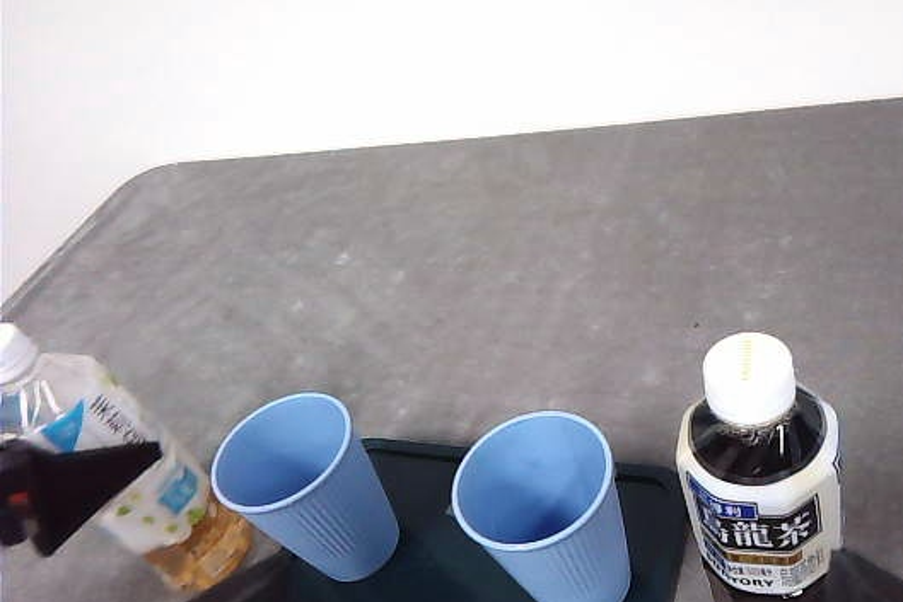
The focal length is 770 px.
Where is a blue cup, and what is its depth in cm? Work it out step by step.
Location: (294, 469)
Edge pixels: (239, 424), (398, 533)
Span in the image = sqrt((398 - 239)**2 + (533 - 424)**2) = 193 px
Actual span ~ 11.8 cm
Depth = focal length * actual span / span in the image = 770 * 11.8 / 193 = 47.1 cm
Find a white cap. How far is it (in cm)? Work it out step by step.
Location: (748, 376)
Edge pixels: (749, 333), (749, 425)
Span in the image = 425 - 333 = 92 px
Actual span ~ 3.2 cm
Depth = focal length * actual span / span in the image = 770 * 3.2 / 92 = 26.8 cm
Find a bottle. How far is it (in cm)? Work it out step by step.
Location: (757, 454)
Edge pixels: (688, 510), (840, 505)
Span in the image = sqrt((840 - 688)**2 + (510 - 505)**2) = 152 px
Actual span ~ 5.6 cm
Depth = focal length * actual span / span in the image = 770 * 5.6 / 152 = 28.4 cm
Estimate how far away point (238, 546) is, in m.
0.51
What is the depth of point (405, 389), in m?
0.60
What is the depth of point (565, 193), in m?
0.72
